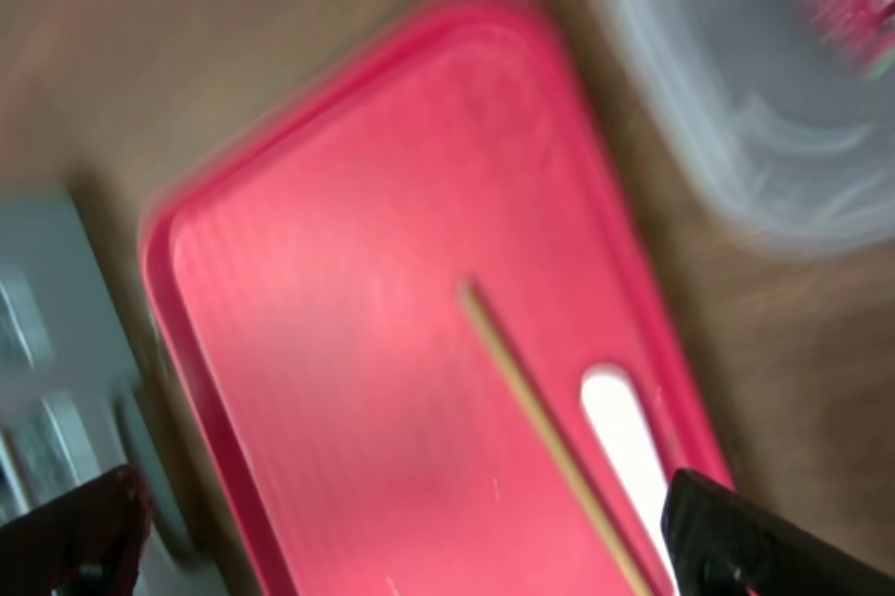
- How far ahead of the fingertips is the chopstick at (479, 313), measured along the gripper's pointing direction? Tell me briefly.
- The approach-axis offset between the TCP and the chopstick at (479, 313) is 16.9 centimetres.
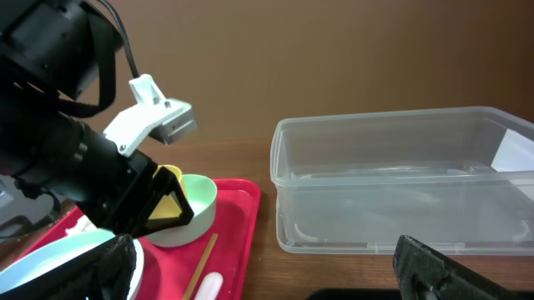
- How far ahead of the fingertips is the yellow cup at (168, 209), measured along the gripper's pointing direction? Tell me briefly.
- The approach-axis offset between the TCP and the yellow cup at (168, 209) is 17.4 centimetres.
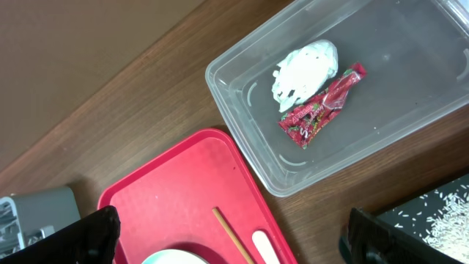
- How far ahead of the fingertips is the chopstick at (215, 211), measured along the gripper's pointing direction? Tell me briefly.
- The approach-axis offset between the TCP and the chopstick at (215, 211) is 22.3 centimetres.
